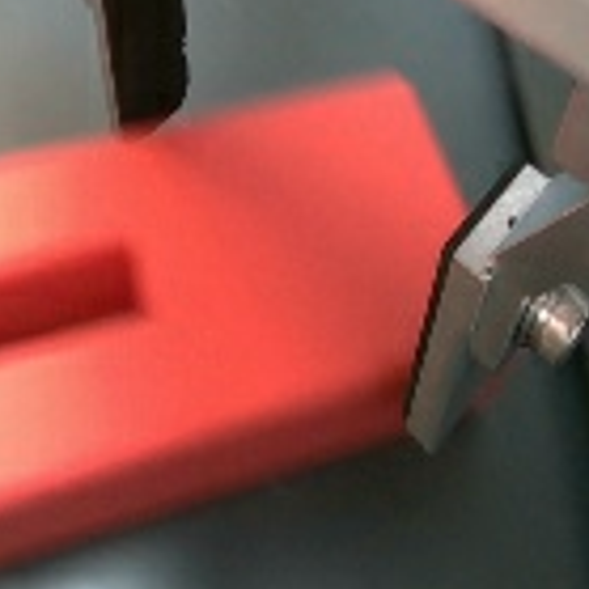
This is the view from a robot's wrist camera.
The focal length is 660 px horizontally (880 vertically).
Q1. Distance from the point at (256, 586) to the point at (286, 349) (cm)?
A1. Around 3.9 centimeters.

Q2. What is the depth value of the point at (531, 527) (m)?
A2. 0.151 meters from the camera.

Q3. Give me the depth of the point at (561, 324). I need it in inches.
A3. It's 4.6 inches away.

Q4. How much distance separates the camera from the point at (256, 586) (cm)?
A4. Approximately 13.8 centimeters.

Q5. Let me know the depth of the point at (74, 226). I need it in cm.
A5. I'd say 14.4 centimeters.

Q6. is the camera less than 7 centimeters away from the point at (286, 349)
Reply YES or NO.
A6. NO

